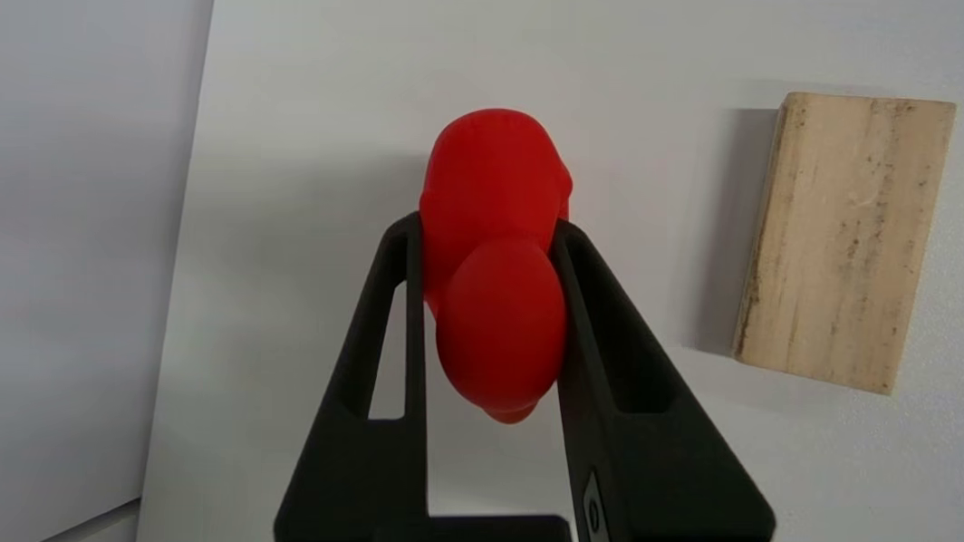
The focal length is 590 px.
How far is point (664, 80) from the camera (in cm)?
15.2
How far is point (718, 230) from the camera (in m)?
0.15
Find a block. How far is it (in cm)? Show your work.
Pixel: (843, 240)
Opposite edges: (810, 377), (871, 97)
Apparent size = √((871 − 810)² + (377 − 97)²) = 287 px
Real size ≈ 6.1 cm
Depth = focal length × real size ÷ apparent size = 590 × 6.1 ÷ 287 = 12.5 cm
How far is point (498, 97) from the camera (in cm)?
17.0
